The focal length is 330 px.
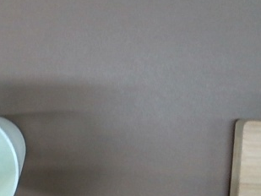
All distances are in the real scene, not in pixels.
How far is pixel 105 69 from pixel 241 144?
0.127 meters

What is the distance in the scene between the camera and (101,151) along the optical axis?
277 millimetres

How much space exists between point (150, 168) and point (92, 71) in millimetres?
97

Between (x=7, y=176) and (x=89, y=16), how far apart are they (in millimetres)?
152

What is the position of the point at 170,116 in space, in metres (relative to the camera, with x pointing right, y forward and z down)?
(0.033, 0.285, 0.016)

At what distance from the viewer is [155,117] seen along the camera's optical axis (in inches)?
11.15

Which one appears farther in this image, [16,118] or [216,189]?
[216,189]

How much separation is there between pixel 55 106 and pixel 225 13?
16.3 cm

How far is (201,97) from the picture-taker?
0.288 m

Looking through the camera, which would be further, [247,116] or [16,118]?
[247,116]

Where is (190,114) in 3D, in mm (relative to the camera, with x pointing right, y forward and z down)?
(50, 287, 14)

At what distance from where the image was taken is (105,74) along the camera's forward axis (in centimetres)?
27.7

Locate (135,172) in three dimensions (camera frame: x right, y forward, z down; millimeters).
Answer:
(4, 281, 64)

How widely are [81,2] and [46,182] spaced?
0.155 metres

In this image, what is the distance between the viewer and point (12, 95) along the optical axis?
0.876ft

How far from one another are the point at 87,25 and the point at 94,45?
0.018 meters

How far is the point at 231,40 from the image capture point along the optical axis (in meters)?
0.291

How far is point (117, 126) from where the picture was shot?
279 mm

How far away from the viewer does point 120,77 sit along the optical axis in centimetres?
27.9

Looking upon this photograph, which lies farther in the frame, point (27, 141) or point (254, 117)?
point (254, 117)

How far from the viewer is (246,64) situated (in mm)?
293
